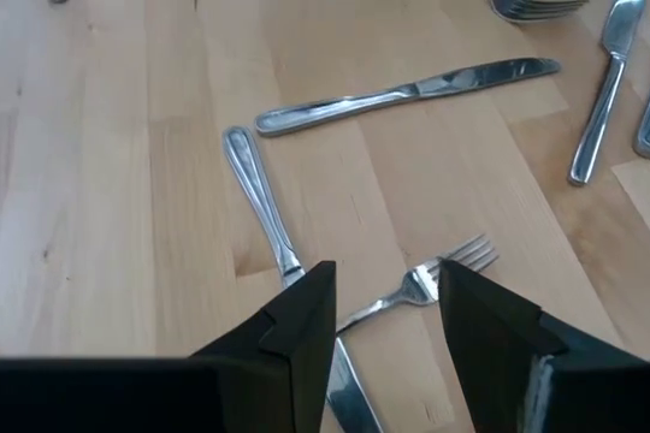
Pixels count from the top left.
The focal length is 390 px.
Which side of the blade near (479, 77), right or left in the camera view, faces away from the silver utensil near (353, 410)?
right

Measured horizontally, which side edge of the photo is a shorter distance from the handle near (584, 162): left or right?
right

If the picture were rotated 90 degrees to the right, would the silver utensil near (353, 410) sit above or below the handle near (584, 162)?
above

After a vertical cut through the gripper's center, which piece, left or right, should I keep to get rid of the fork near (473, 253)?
left

